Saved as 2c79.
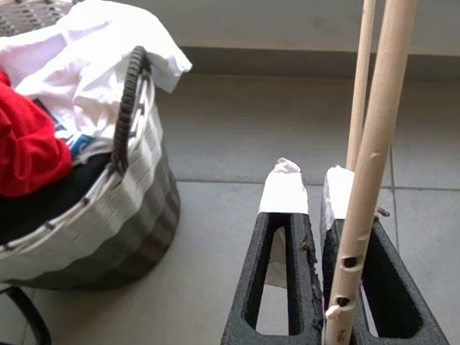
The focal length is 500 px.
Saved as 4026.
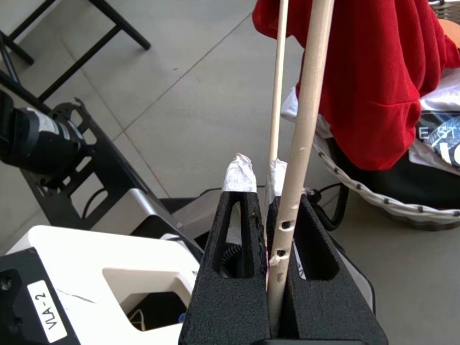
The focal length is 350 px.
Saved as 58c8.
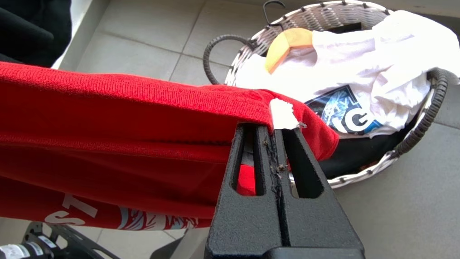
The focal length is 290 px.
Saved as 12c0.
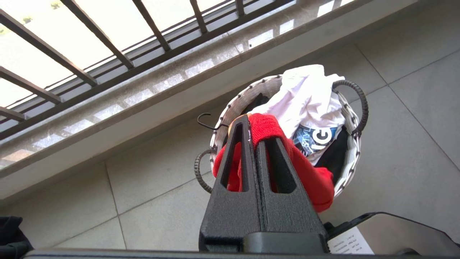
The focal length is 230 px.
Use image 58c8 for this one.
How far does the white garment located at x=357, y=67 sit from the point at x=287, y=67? Just about 14.0 cm.
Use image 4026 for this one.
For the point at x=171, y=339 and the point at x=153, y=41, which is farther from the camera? It would be the point at x=153, y=41.
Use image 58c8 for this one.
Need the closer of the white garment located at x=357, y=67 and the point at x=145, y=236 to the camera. The white garment located at x=357, y=67.
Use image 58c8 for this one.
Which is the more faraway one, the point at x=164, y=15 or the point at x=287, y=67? The point at x=164, y=15 is deeper.
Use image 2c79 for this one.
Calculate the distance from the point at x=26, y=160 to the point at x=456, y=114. About 78.6 cm apart.
